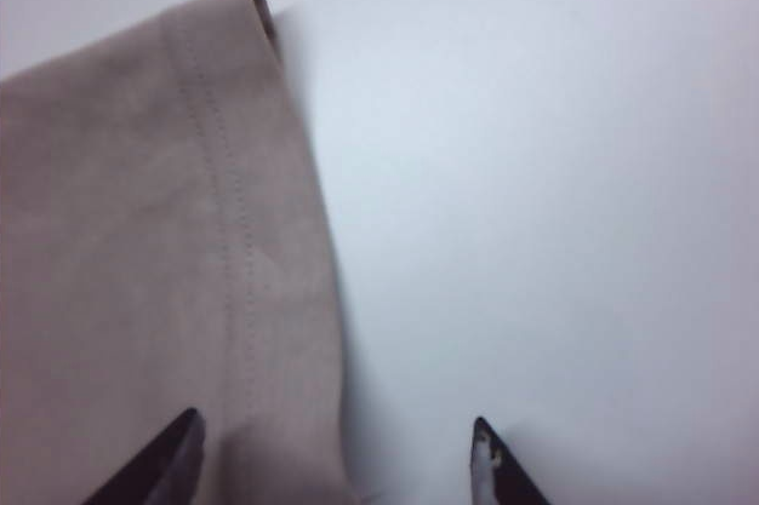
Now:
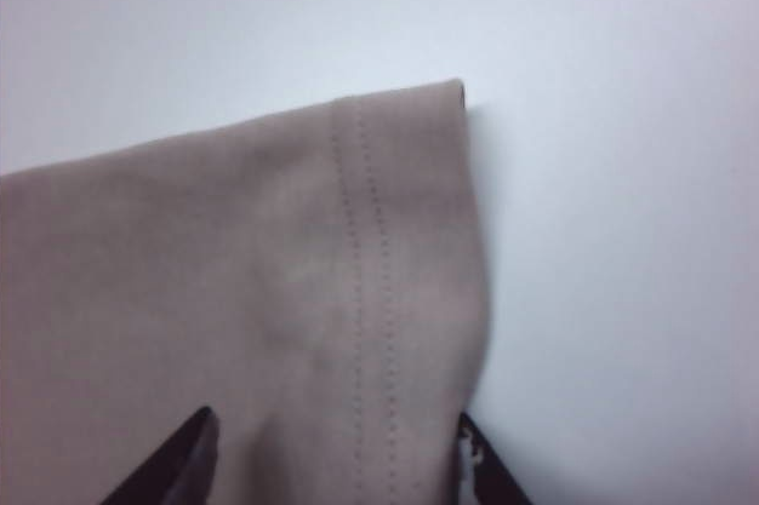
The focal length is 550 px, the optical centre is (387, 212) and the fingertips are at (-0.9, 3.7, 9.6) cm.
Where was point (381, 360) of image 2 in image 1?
[244, 249]
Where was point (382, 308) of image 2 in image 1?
[233, 189]
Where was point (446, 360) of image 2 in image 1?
[299, 241]
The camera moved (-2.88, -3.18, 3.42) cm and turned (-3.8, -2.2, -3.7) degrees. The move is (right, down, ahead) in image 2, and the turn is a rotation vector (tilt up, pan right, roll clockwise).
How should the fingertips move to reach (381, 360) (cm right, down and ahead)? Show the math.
Same point in image 1: (244, 249)
Lens distortion: small
Corrected for the turn = (244, 249) rotated by (3.8, 2.2, 3.7) degrees = (266, 204)
Disparity in y = 204 - 360 = -156 px
Pixels from centre = 204 - 212 = -8 px
Depth = (focal length × move down - pixels from centre × move ahead) / disparity = (550 × (-3.18) - (-8) × 3.42) / (-156) = (-1749 - (-27.36)) / (-156) = -1721.64 / (-156) = 11.0 cm
Right of the camera = (x - centre x) × depth / focal length = (381 - 387) × 11.0 / 550 = -0.1 cm
Down from the camera = (y - centre y) × depth / focal length = (360 - 212) × 11.0 / 550 = 3.0 cm
Offset = (right, down, depth) - fingertips = (-0.1, 3.0, 11.0) - (-0.9, 3.7, 9.6) = (0.8, -0.7, 1.4) cm
Between the fingers? no
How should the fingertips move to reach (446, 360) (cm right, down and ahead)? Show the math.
Same point in image 1: (299, 241)
Lens distortion: small
Corrected for the turn = (299, 241) rotated by (3.8, 2.2, 3.7) degrees = (320, 199)
Disparity in y = 199 - 360 = -161 px
Pixels from centre = 199 - 212 = -13 px
Depth = (focal length × move down - pixels from centre × move ahead) / disparity = (550 × (-3.18) - (-13) × 3.42) / (-161) = (-1749 - (-44.46)) / (-161) = -1704.54 / (-161) = 10.6 cm
Right of the camera = (x - centre x) × depth / focal length = (446 - 387) × 10.6 / 550 = 1.1 cm
Down from the camera = (y - centre y) × depth / focal length = (360 - 212) × 10.6 / 550 = 2.9 cm
Offset = (right, down, depth) - fingertips = (1.1, 2.9, 10.6) - (-0.9, 3.7, 9.6) = (2.0, -0.8, 1.0) cm
Between the fingers? maybe
